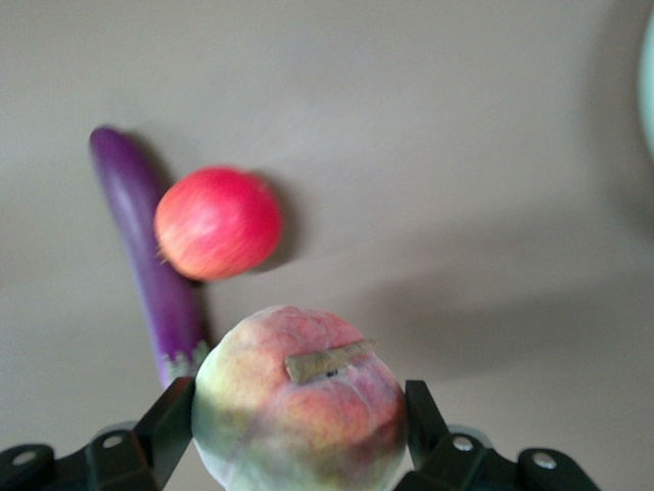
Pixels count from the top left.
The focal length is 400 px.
(1) Compute the depth of the eggplant located at 144,246 in camera coordinates. I need it in centimeters.
Solution: 28.4
(2) The spot at 20,31 vs the fruit located at 217,222: how much deeper into the scene is the first (centimeters)?
Solution: 7.8
(3) The spot at 67,336 or the spot at 557,444: which one is farther away from the camera?
Solution: spot at 67,336
(4) Is the spot at 278,342 nearer to the point the photo was taken from than the spot at 412,27? True or false?
Solution: True.
(5) Which is farther out, the spot at 173,420 or the spot at 318,181?
Solution: spot at 318,181
